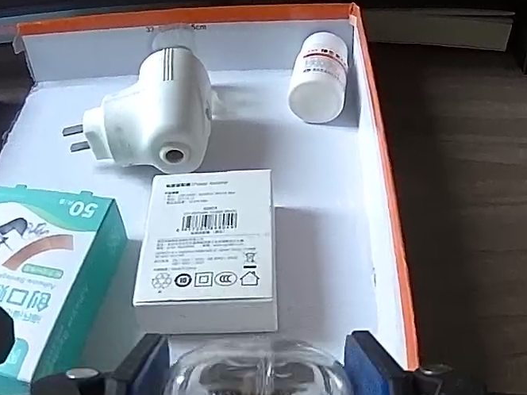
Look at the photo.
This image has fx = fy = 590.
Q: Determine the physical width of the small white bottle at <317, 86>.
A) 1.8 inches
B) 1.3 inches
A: B
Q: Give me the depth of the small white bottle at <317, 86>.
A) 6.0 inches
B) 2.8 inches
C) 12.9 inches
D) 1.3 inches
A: C
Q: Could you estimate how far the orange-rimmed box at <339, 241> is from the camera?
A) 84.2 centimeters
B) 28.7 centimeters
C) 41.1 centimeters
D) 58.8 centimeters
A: B
